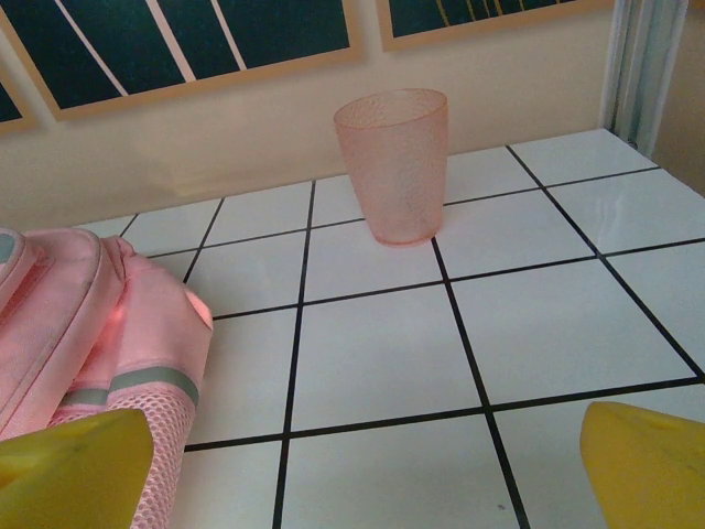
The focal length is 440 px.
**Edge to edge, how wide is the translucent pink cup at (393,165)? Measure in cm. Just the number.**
6.9

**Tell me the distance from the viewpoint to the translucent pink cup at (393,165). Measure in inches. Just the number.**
11.1

